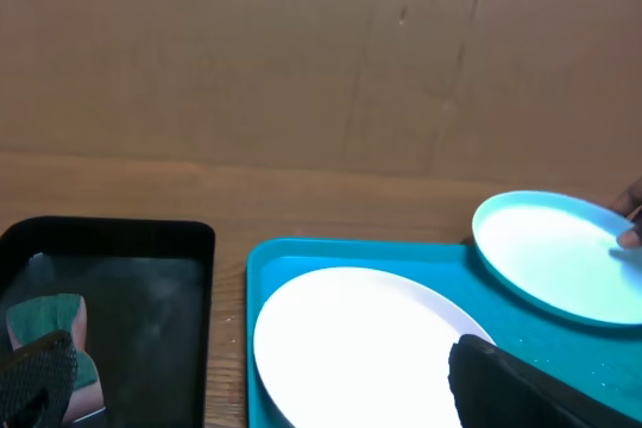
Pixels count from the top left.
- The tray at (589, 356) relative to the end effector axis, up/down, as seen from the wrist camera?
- down: 17.5 centimetres
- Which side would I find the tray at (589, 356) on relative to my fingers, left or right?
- right
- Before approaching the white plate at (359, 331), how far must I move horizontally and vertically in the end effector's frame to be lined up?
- right: 7.9 centimetres / down: 15.5 centimetres
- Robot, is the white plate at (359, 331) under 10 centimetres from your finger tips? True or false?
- false
